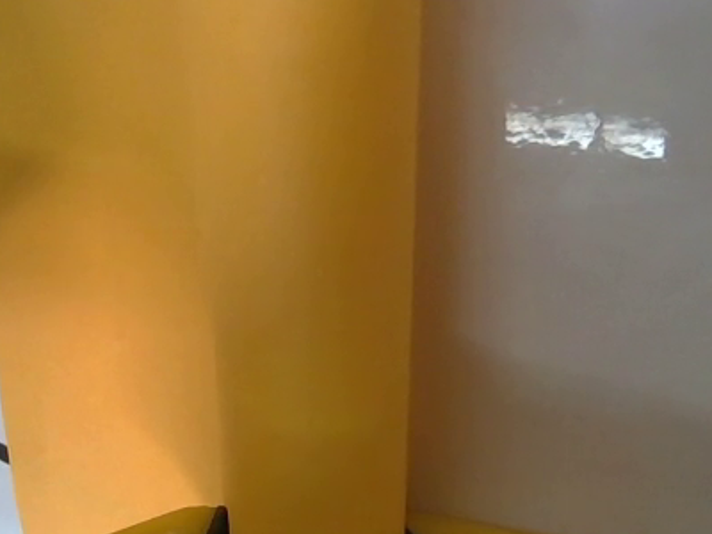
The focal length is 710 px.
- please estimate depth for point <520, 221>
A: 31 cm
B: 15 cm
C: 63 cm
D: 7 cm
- D
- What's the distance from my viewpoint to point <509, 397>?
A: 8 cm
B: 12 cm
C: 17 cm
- A
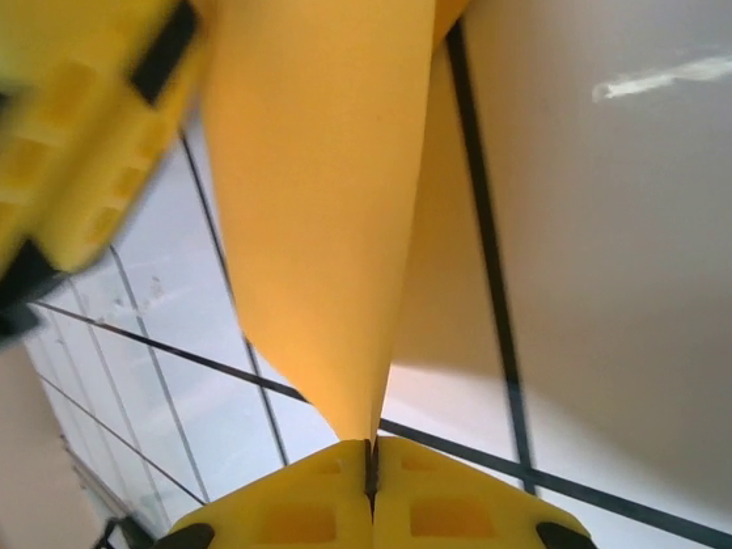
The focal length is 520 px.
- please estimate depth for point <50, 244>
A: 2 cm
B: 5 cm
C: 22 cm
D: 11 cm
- D
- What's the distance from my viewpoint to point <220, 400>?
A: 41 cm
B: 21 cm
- B
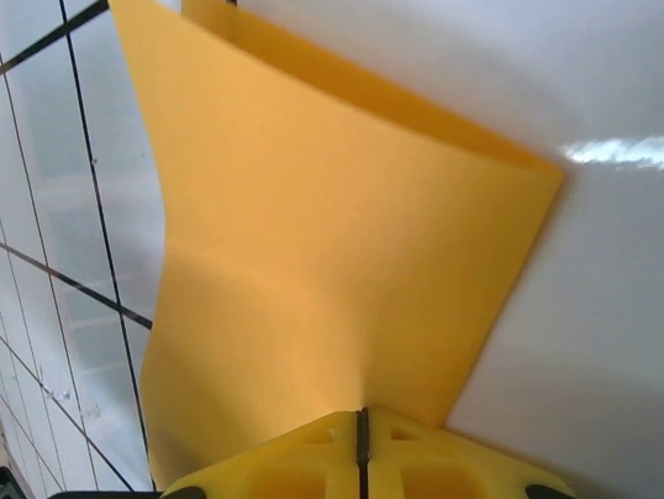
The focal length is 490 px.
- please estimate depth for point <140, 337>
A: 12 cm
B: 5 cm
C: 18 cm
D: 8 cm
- C
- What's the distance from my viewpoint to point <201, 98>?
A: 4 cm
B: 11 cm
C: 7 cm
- B
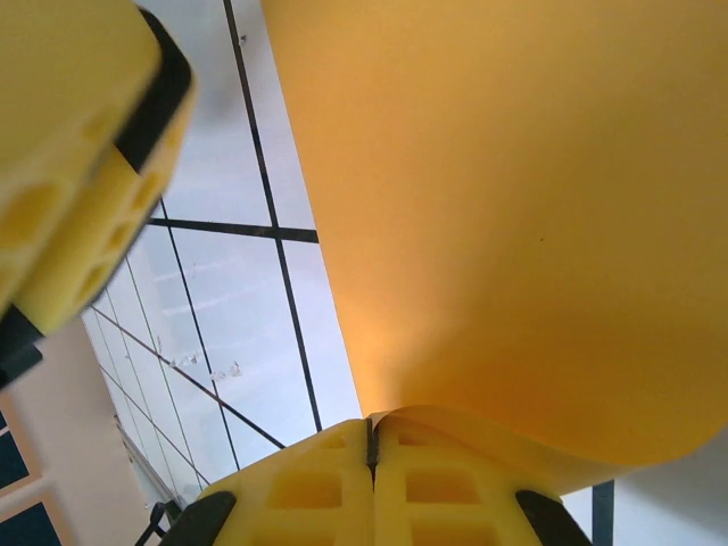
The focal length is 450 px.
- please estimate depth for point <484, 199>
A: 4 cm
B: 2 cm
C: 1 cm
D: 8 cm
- D
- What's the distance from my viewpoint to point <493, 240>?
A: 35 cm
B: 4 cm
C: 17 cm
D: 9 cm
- D
